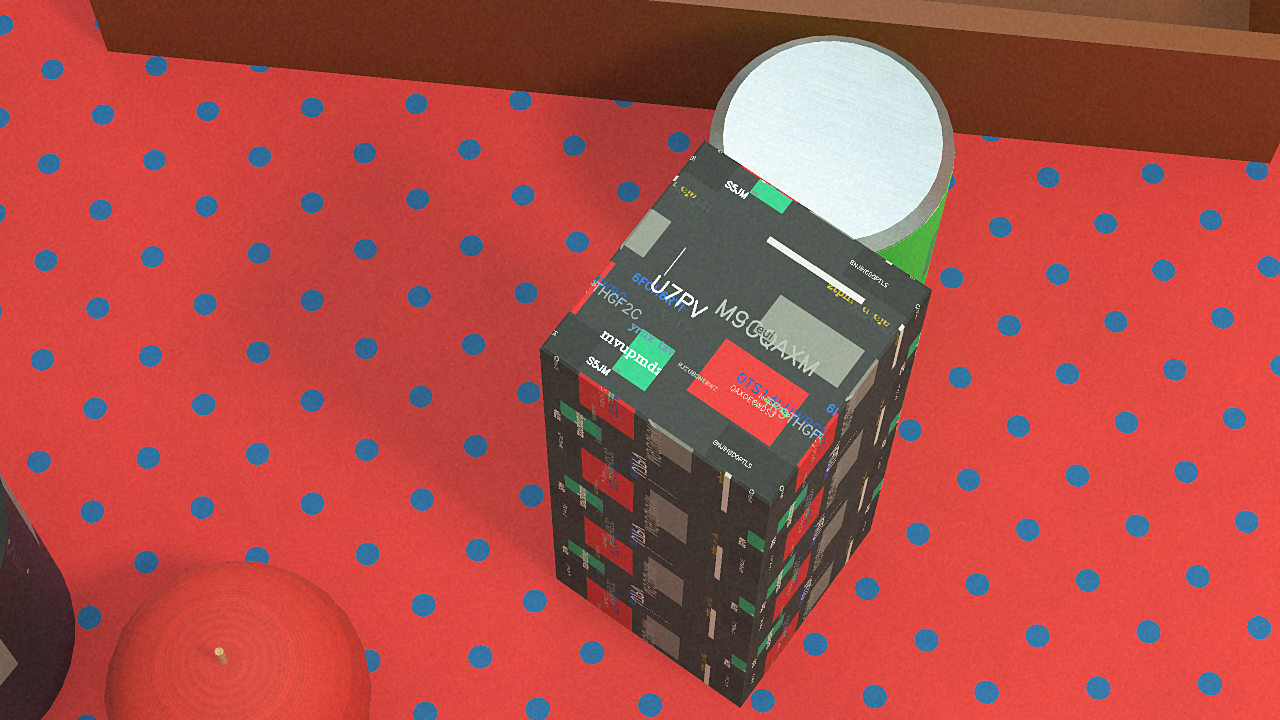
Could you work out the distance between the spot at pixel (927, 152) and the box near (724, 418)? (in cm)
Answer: 16.7 cm
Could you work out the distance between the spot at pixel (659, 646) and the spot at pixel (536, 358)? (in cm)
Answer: 10.8 cm
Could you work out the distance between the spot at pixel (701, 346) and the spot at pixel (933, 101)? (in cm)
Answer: 16.9 cm
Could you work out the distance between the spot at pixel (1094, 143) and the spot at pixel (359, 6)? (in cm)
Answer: 25.3 cm
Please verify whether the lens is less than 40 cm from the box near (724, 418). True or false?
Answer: false
